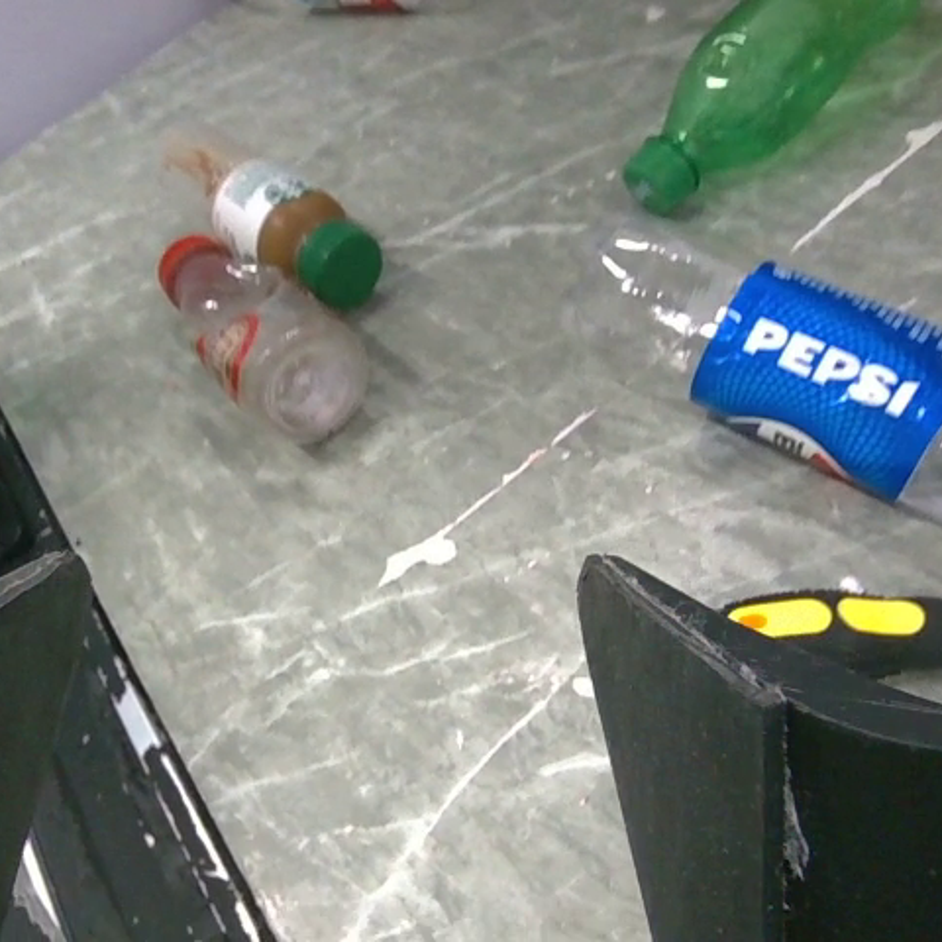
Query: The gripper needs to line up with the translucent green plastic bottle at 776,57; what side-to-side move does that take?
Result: 0.181 m to the right
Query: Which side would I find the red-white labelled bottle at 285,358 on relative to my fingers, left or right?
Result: left
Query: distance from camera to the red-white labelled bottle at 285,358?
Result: 0.347 m
